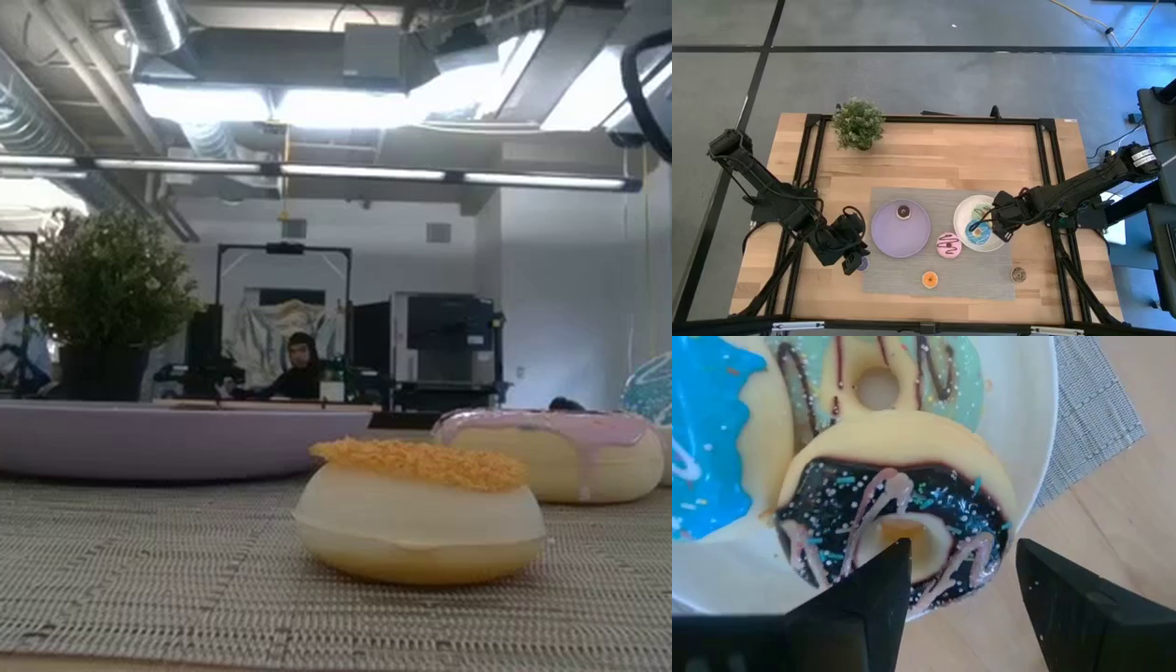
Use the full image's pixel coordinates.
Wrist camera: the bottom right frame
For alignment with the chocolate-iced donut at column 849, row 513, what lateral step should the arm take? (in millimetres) 38 mm left
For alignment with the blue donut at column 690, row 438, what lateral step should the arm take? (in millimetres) 76 mm left
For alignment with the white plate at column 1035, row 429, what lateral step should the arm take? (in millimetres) 31 mm right
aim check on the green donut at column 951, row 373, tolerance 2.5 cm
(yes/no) no
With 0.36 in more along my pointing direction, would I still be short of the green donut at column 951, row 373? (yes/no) yes
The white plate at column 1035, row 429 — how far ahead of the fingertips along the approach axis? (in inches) 1.6 in
